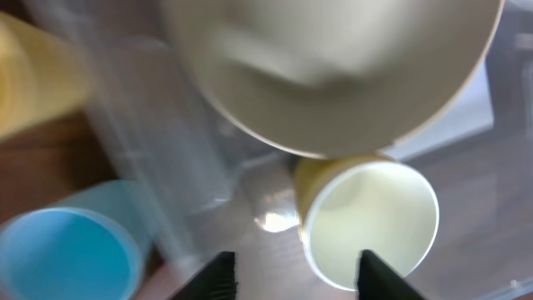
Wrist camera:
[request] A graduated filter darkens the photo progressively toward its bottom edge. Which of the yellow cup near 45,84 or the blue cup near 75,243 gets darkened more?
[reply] the blue cup
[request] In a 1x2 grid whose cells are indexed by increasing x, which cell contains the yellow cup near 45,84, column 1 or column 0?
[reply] column 0
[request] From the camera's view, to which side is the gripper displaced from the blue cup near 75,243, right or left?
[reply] right
